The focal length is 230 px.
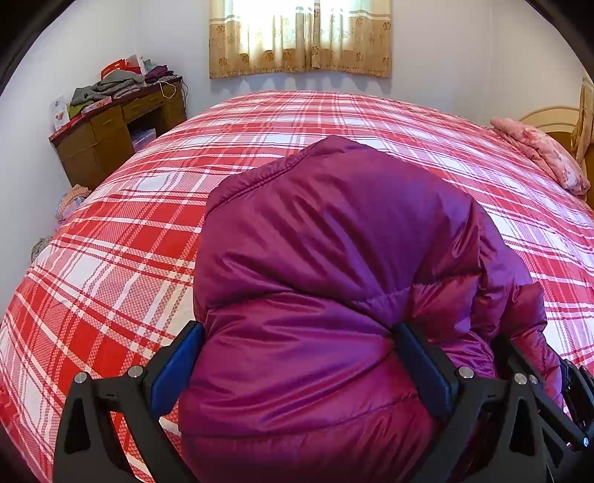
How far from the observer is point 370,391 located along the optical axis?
0.231 ft

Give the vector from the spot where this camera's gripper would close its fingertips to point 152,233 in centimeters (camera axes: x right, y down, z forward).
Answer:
(-14.6, -5.8, 6.7)

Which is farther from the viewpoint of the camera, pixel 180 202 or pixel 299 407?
pixel 180 202

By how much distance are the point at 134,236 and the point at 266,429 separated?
0.225 metres

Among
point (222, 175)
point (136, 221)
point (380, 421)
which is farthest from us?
point (222, 175)

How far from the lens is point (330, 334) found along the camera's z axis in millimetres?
80

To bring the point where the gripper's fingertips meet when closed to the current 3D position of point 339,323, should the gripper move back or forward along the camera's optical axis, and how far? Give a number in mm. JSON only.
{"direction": "back", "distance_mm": 49}

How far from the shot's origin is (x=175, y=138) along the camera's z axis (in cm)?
42.0

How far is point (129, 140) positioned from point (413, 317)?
1731 mm

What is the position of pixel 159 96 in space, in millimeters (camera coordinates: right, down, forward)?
(-1083, -1253, 1221)

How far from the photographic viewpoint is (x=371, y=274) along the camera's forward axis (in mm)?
86

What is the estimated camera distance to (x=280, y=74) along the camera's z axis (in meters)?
1.424

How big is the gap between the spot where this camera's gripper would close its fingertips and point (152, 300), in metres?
0.112

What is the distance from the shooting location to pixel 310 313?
0.079 metres

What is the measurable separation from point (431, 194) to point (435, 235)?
0.017 meters

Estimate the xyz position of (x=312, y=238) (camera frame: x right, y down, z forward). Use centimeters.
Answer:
(0.5, -0.6, 8.3)

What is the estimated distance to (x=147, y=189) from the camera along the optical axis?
0.847ft

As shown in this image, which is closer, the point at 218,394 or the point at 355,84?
the point at 218,394

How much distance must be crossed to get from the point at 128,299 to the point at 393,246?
189mm

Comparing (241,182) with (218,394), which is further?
(241,182)

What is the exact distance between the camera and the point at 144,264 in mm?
171

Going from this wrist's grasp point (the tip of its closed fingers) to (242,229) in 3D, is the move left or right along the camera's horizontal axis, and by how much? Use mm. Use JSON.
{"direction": "left", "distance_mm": 22}

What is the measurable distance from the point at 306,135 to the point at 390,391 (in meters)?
0.397

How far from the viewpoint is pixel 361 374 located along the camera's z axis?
0.075 m

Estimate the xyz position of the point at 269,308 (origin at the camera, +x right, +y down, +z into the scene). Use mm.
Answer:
(-10, 19, 81)

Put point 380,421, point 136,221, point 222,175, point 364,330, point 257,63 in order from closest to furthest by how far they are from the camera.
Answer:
point 380,421 → point 364,330 → point 136,221 → point 222,175 → point 257,63
